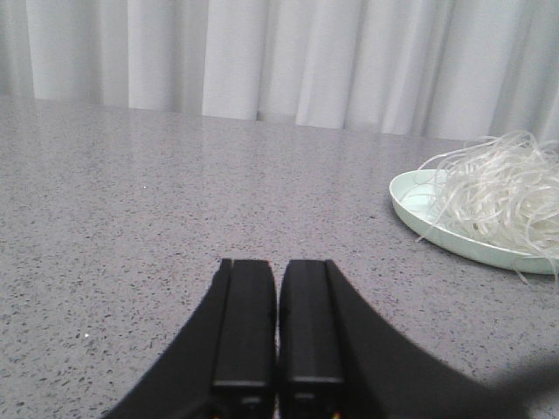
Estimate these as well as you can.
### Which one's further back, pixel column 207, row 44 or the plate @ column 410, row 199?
That's pixel column 207, row 44.

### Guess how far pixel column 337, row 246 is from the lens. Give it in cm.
It's about 33.6 centimeters away.

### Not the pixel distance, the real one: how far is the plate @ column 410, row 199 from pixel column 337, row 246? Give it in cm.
That's roughly 13.4 centimeters.

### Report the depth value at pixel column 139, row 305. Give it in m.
Depth: 0.252 meters.

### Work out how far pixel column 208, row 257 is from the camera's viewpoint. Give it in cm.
Looks like 30.7 centimeters.

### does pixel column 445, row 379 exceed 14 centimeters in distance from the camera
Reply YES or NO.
NO

